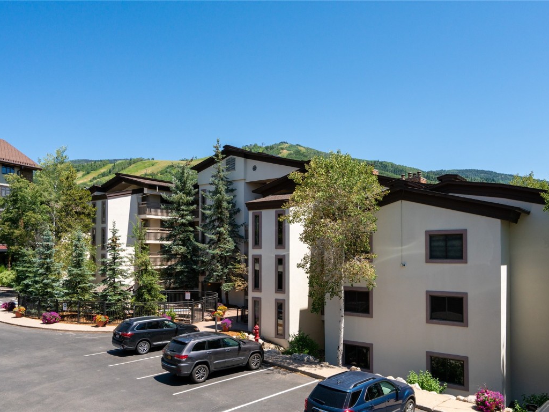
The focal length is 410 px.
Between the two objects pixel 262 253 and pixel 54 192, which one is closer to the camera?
pixel 262 253

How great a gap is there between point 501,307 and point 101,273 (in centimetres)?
2400

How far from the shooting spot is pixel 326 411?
10.8 metres

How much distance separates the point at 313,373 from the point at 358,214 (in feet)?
23.3

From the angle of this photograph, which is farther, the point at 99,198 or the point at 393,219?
the point at 99,198

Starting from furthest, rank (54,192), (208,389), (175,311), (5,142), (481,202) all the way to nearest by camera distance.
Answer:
1. (5,142)
2. (54,192)
3. (175,311)
4. (481,202)
5. (208,389)

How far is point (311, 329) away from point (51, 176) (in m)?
34.3

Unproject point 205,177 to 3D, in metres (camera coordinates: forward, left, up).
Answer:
(38.78, 6.52, 2.70)

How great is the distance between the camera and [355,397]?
36.1 feet

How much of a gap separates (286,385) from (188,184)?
25.3m

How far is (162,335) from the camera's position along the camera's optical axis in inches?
826

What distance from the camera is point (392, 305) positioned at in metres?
20.3

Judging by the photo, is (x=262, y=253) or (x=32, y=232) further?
(x=32, y=232)

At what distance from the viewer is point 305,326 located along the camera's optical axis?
79.7ft

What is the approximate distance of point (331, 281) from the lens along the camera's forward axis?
19.2m

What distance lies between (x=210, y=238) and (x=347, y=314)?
17500mm

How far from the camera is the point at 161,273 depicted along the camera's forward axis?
3645cm

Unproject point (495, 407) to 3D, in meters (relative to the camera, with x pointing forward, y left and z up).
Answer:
(14.01, -7.60, -6.93)

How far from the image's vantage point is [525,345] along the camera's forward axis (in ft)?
62.9

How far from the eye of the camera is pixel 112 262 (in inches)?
1123

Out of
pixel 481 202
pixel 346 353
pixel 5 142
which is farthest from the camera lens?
pixel 5 142

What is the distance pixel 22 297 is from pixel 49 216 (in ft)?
42.8

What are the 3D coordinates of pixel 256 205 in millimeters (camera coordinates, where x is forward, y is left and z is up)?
(25549, 1108, 48)
